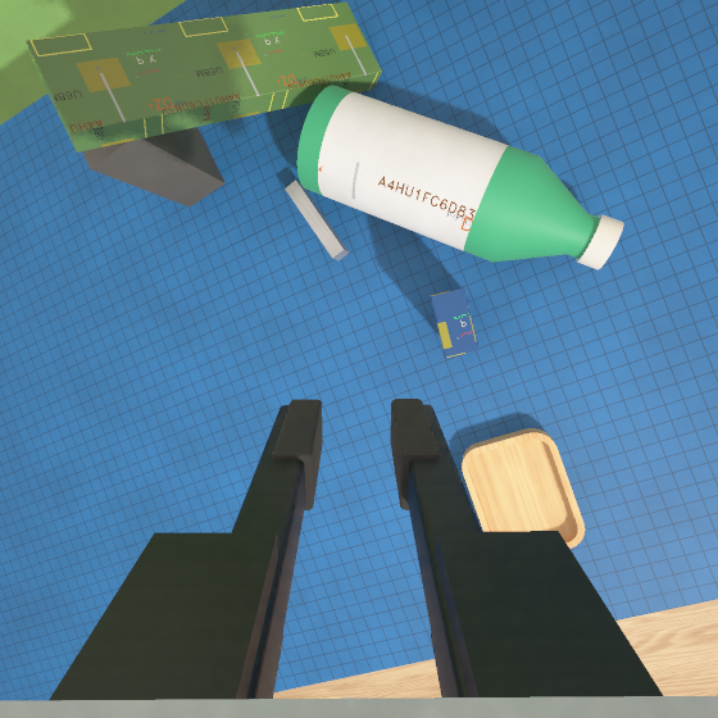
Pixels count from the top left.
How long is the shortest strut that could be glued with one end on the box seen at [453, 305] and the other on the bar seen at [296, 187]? about 3.0 in
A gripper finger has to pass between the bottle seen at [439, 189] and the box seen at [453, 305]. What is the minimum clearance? about 0.9 in
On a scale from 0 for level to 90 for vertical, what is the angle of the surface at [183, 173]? about 90 deg
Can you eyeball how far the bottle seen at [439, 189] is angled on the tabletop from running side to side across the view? about 23 deg
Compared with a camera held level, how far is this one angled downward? about 76 deg
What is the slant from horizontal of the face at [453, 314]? about 0 deg
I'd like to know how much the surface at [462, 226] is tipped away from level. about 45 deg
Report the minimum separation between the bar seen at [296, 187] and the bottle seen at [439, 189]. about 0.3 in
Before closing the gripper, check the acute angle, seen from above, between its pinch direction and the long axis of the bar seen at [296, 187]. about 55 deg
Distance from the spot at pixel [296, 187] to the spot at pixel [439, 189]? about 4.7 in
